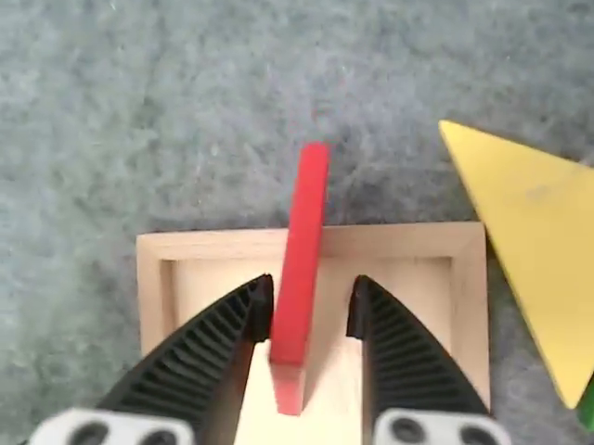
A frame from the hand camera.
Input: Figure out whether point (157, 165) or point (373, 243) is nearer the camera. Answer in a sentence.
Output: Point (373, 243) is nearer.
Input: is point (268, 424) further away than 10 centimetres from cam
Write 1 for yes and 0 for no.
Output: 1
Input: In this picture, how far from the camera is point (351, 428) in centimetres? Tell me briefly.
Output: Roughly 14.6 centimetres.
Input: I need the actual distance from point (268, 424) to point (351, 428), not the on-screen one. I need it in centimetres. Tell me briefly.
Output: Around 3.0 centimetres.
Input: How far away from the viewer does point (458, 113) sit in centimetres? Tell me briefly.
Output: 13.6 centimetres.
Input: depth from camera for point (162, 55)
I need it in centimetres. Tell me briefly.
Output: Somewhere near 15.5 centimetres.
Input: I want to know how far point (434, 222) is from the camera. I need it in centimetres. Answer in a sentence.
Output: I'd say 13.9 centimetres.
